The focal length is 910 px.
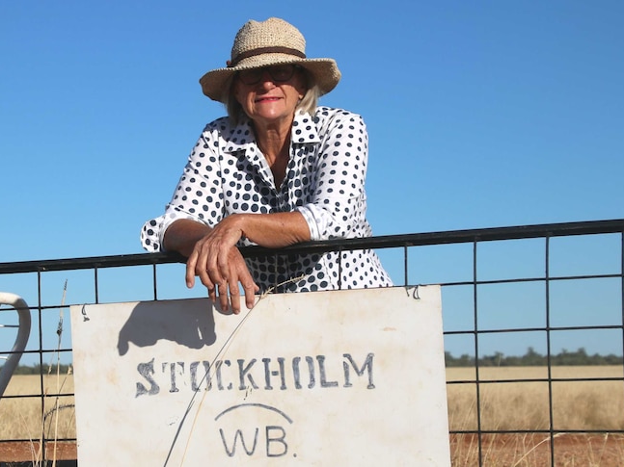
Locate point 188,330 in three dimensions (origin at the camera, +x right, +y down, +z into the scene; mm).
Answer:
(-383, 302, 2815)

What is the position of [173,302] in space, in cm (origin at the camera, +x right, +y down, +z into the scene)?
(-43, 22, 283)

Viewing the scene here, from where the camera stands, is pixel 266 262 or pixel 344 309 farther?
pixel 266 262

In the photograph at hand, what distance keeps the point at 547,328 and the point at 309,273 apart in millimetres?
901

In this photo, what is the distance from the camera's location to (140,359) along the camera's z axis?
112 inches

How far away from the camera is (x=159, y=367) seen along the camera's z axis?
2825mm

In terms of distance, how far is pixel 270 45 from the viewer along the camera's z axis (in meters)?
3.27

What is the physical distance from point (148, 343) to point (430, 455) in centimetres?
93

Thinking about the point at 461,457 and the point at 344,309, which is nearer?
the point at 344,309

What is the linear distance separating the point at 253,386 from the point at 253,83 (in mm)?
1163

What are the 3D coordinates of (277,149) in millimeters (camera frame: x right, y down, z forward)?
(-130, -313, 3396)

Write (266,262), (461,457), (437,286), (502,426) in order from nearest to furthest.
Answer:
(437,286), (266,262), (461,457), (502,426)

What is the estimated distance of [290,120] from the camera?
11.0ft

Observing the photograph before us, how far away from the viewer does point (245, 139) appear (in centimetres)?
338

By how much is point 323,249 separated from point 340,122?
0.58 meters

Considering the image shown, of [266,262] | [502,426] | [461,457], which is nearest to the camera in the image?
[266,262]

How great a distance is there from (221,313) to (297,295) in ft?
0.81

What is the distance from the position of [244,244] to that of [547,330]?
3.42ft

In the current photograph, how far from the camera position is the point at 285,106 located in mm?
3300

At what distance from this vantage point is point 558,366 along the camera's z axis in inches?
1956

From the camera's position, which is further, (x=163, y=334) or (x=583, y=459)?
(x=583, y=459)

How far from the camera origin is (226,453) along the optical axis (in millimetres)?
2765

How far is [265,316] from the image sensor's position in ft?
8.98
